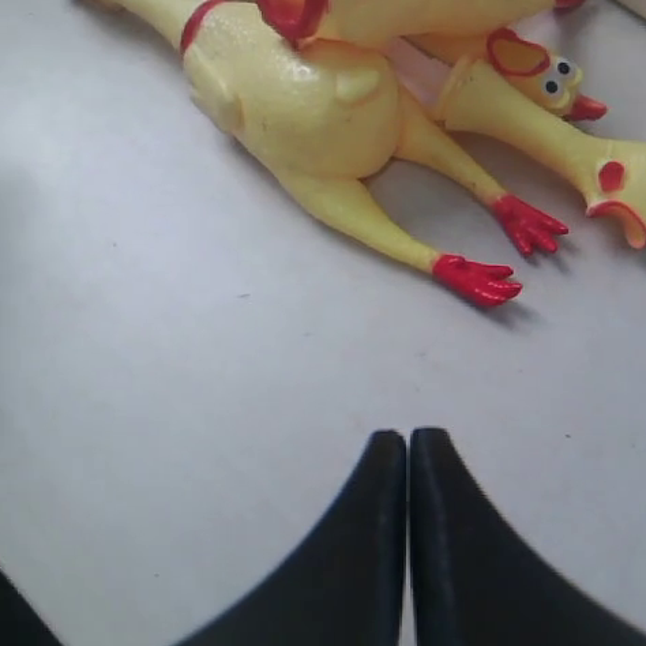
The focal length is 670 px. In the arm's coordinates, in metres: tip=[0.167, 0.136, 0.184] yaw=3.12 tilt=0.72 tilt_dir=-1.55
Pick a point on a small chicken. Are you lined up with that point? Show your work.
Small chicken: pixel (323, 115)
Spot straight below the gripper: (411, 525)
Gap right in the picture ≈ -0.043 m
Gap up in the picture ≈ 0.181 m
Picture right, in the arm's axes = (cos(yaw), sin(yaw)) = (cos(3.12), sin(3.12)) = (-1.000, 0.022)
Picture up, in the arm's axes = (-sin(yaw), cos(yaw)) = (-0.022, -1.000)
Move = gap right · picture right + gap up · picture up = -0.043 · (-1.000, 0.022) + 0.181 · (-0.022, -1.000) = (0.039, -0.182) m
Target = tip + move = (0.167, 0.136) + (0.039, -0.182) = (0.206, -0.046) m
Length of the move = √(0.039² + (-0.182)²) = 0.186 m
Lined up (within 0.02 m)? 0.186 ≥ 0.02, so no
